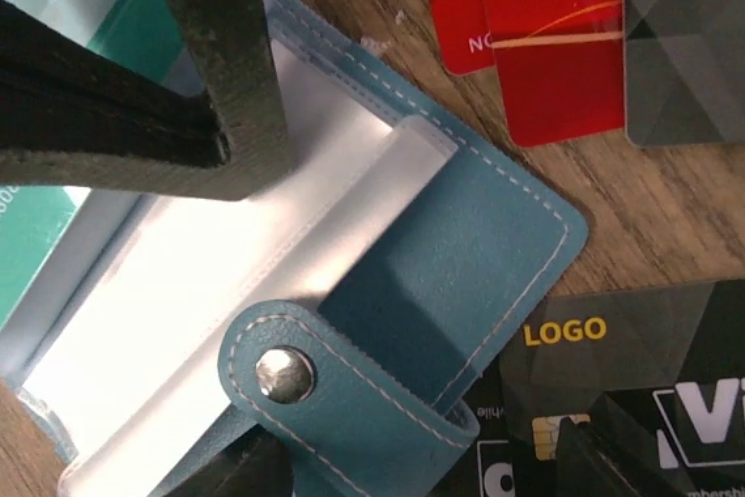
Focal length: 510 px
Is it untrue that the black VIP credit card located at (710, 377) is not left of the silver snap? Answer: no
If this photo were printed on clear film and viewed from the back, would the black VIP credit card located at (710, 377) be on the left or right of the silver snap? Answer: left
